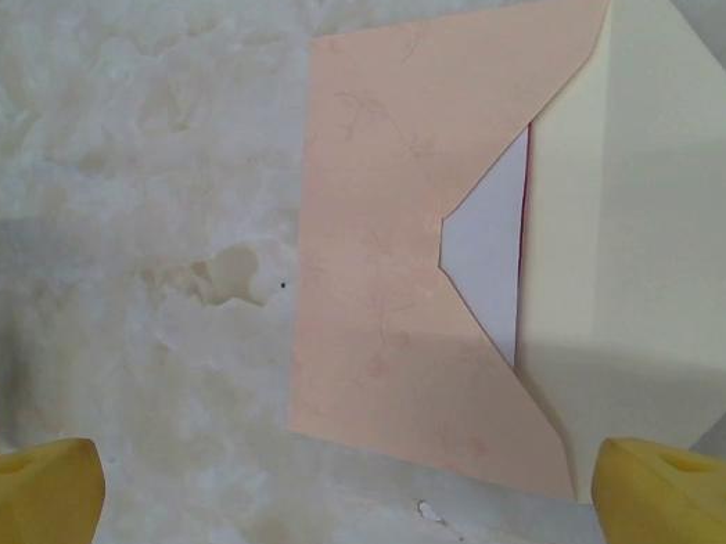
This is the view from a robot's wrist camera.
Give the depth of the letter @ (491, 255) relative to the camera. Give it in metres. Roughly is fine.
0.19 m
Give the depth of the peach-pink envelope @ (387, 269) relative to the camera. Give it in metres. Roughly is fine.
0.21 m
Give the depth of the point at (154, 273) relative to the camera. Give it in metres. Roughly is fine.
0.27 m
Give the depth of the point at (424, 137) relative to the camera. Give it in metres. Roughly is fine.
0.20 m
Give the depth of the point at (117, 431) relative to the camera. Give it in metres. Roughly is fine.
0.28 m
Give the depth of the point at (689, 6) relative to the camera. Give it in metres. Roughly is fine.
0.16 m
